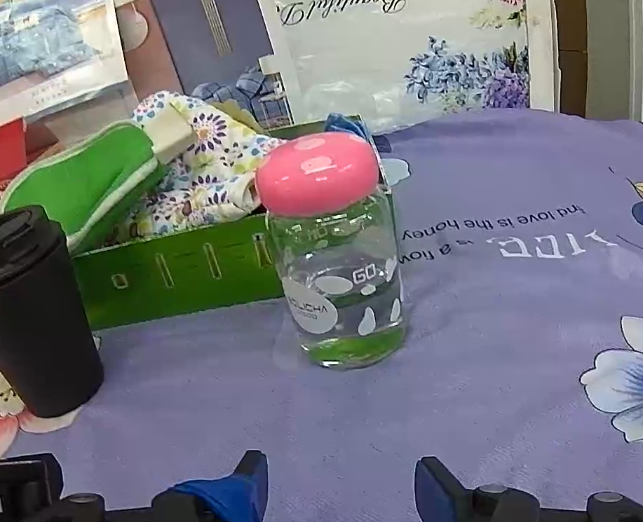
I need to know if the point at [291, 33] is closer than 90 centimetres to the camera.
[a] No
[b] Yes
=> [b]
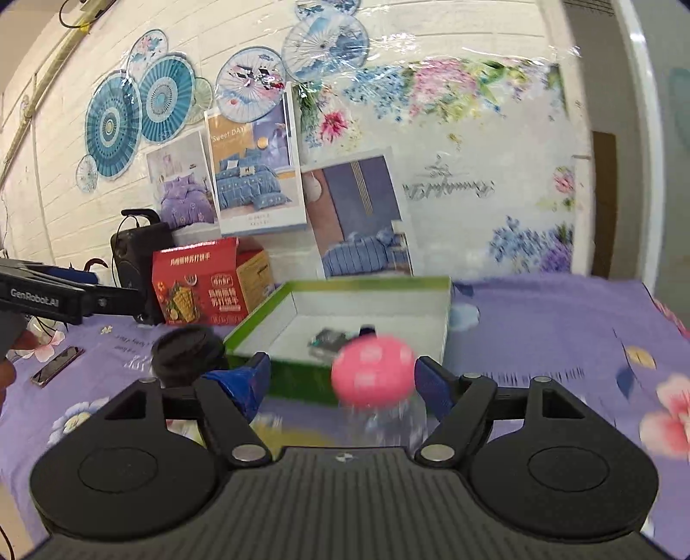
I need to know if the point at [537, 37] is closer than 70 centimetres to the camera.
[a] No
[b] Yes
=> [b]
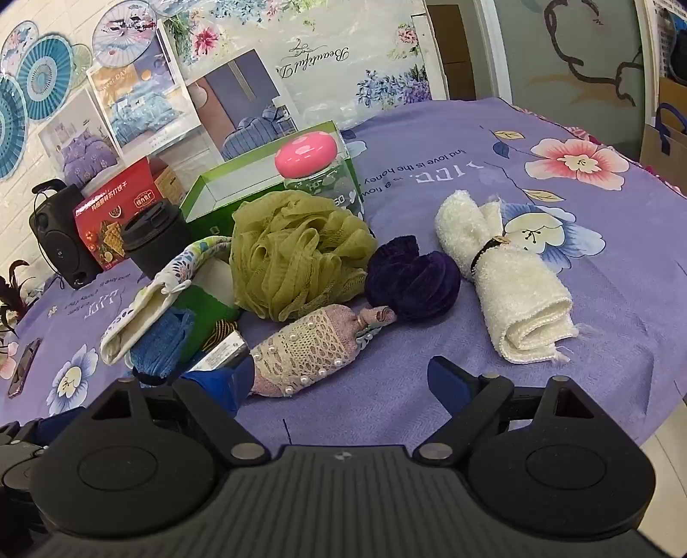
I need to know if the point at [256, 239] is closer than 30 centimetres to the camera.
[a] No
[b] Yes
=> [b]
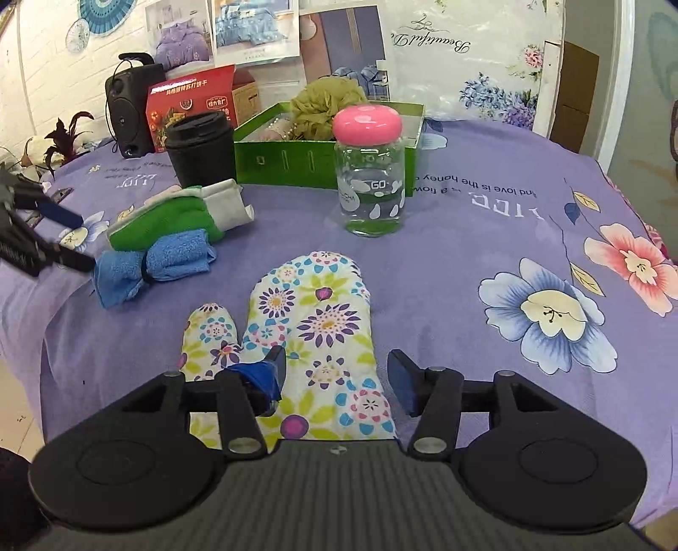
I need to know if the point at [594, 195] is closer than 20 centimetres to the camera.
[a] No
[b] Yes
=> [a]
